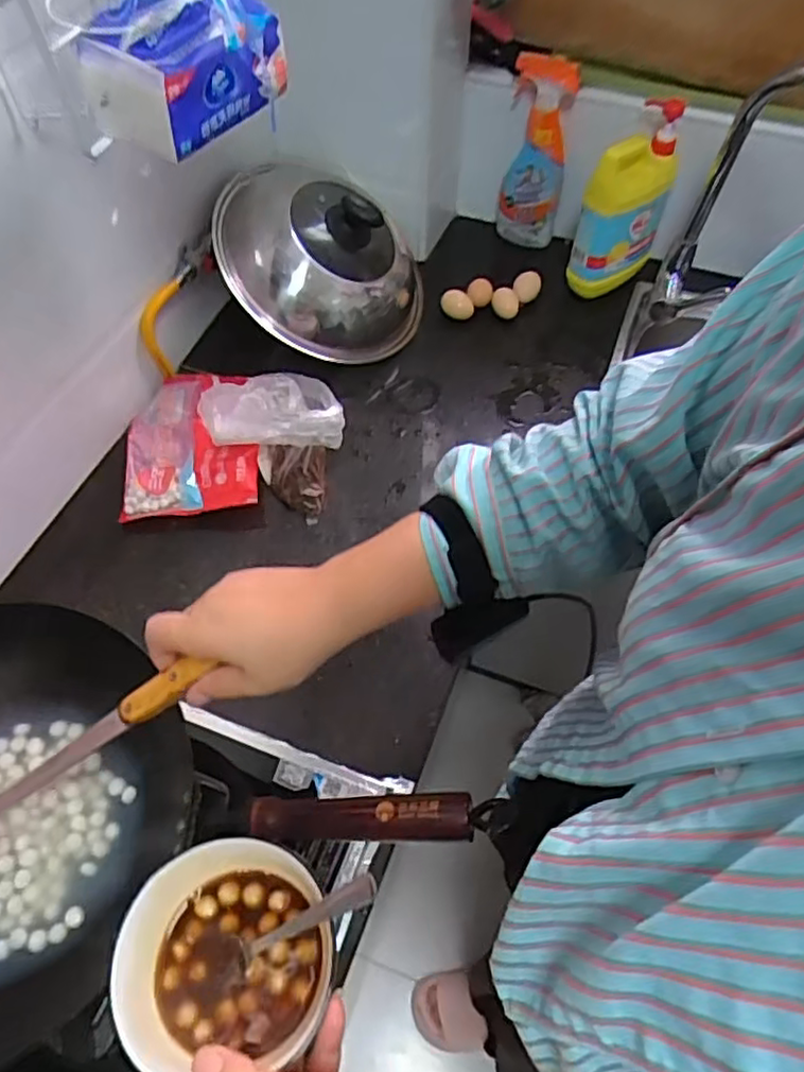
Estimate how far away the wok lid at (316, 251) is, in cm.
95.9
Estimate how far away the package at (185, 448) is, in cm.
92.2
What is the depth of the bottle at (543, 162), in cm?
107.1
